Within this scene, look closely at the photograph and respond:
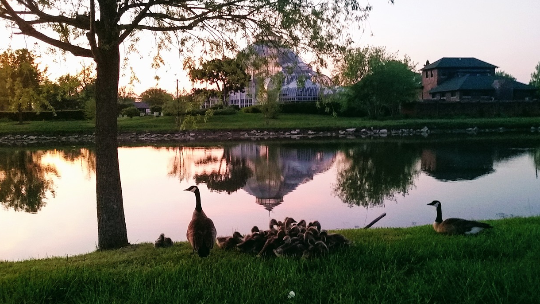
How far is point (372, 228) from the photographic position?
8.63m

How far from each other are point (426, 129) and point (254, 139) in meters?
22.5

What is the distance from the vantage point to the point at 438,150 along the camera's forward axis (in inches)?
1174

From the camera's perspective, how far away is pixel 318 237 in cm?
581

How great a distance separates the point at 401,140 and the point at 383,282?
37.1 meters

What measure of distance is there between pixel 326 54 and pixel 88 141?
44.0 meters

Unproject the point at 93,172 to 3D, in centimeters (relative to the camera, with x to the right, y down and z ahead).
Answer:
(-994, 113, 2224)

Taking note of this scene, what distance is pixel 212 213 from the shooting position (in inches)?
479

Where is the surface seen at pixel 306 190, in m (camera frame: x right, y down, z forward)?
(1.46, 1.55, 15.92)

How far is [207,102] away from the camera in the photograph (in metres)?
11.5

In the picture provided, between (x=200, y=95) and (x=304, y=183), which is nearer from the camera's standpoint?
(x=200, y=95)

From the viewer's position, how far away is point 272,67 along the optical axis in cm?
887

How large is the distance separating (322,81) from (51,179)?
16772mm

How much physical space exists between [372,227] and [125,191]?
34.7ft

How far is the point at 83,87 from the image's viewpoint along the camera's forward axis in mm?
8678

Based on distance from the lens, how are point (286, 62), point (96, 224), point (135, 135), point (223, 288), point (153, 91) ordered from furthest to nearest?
point (153, 91) → point (135, 135) → point (96, 224) → point (286, 62) → point (223, 288)

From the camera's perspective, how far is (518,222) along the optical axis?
8240 millimetres

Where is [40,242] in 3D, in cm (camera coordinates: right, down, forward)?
(-566, 223, 975)

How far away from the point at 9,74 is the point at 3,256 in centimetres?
408

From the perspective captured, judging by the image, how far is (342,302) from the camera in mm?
3892

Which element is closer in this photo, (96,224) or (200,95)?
(200,95)

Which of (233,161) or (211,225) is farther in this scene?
(233,161)

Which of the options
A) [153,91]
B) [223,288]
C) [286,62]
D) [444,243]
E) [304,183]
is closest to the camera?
[223,288]
